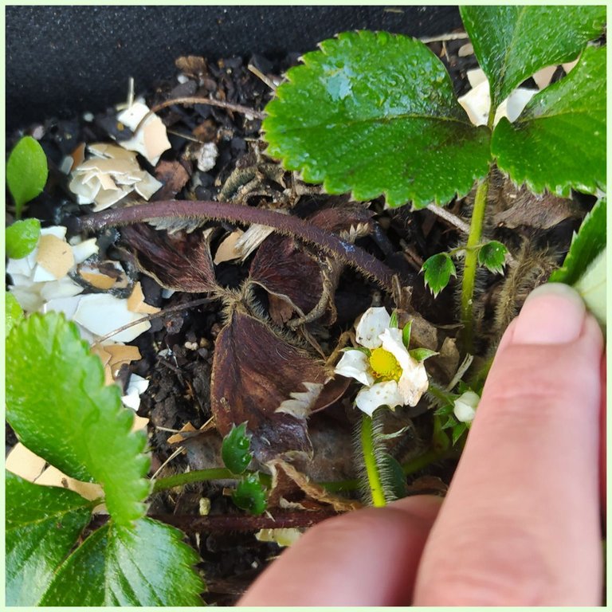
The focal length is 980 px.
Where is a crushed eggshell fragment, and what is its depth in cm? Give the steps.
Location: (146, 132)
Opposite edges: (130, 107), (158, 159)
Span in pixels = sqrt((158 - 130)**2 + (159 - 107)**2) = 59 px
Physical span ~ 1.4 cm
Depth = focal length * physical span / span in pixels = 980 * 1.4 / 59 = 23.3 cm
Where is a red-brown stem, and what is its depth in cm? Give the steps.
Location: (246, 217)
Opposite edges: (81, 217), (392, 272)
Span in pixels = sqrt((392 - 81)**2 + (272 - 217)**2) = 316 px
Physical span ~ 6.7 cm
Depth = focal length * physical span / span in pixels = 980 * 6.7 / 316 = 20.8 cm
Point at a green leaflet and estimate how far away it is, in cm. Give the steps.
Location: (376, 122)
Opposite edges: (277, 90), (488, 158)
Span in pixels = sqrt((488 - 277)**2 + (158 - 90)**2) = 222 px
Physical span ~ 4.1 cm
Depth = focal length * physical span / span in pixels = 980 * 4.1 / 222 = 18.1 cm
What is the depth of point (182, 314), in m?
0.218
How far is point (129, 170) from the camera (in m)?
0.225
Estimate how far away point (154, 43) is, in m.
0.232
